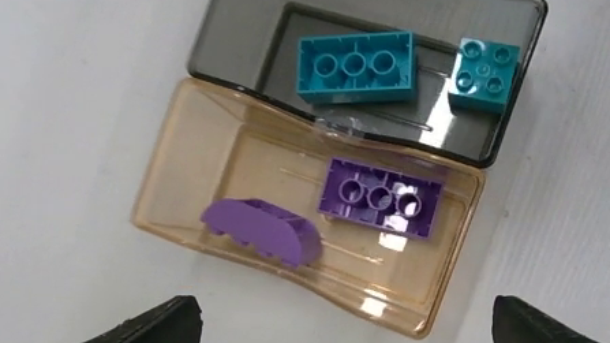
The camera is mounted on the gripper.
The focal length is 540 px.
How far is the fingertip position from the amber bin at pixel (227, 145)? Around 20.5 centimetres to the amber bin at pixel (227, 145).
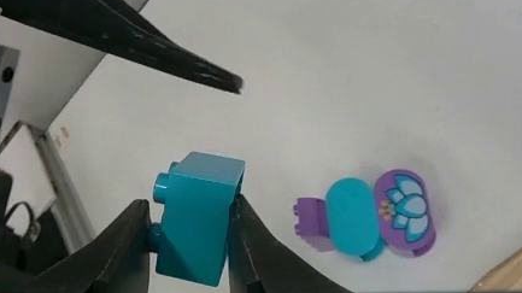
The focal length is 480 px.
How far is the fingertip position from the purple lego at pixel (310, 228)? Around 24.3 centimetres to the purple lego at pixel (310, 228).
